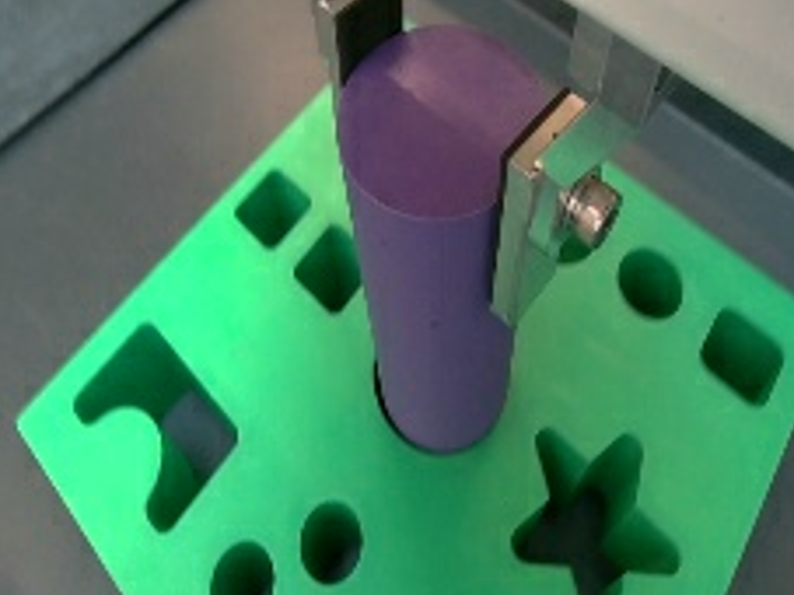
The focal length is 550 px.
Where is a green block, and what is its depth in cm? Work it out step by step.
Position in the image: (264, 558)
Opposite edges: (97, 336), (722, 590)
Span in the image = sqrt((722 - 97)^2 + (590 - 336)^2) = 675 px
True span: about 24.6 cm
Depth = focal length * true span / span in the image = 550 * 24.6 / 675 = 20.0 cm
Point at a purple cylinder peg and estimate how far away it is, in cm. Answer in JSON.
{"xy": [428, 124], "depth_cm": 12.5}
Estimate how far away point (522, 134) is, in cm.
11.3
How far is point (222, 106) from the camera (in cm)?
34.6
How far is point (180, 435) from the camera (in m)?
0.261
